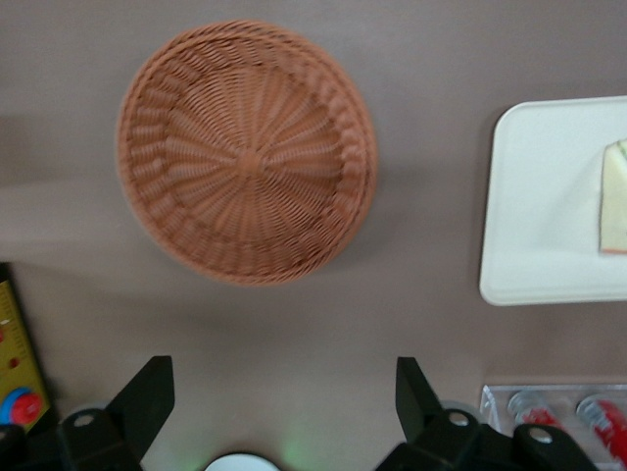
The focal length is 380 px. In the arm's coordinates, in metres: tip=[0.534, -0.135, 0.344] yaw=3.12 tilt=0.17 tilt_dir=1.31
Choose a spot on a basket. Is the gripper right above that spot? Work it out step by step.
Basket: at (247, 151)
Going straight down, the gripper lands at: (315, 197)
Gap right in the picture ≈ -0.082 m
Gap up in the picture ≈ 0.056 m
Picture right, in the arm's axes = (cos(yaw), sin(yaw)) = (cos(3.12), sin(3.12)) = (-1.000, 0.022)
Picture up, in the arm's axes = (-sin(yaw), cos(yaw)) = (-0.022, -1.000)
Move = gap right · picture right + gap up · picture up = -0.082 · (-1.000, 0.022) + 0.056 · (-0.022, -1.000) = (0.081, -0.058) m
Goal = tip + move = (0.534, -0.135) + (0.081, -0.058) = (0.615, -0.193) m
Distance to move = √(0.081² + (-0.058)²) = 0.100 m
Lined up (within 0.02 m)? 0.100 ≥ 0.02, so no
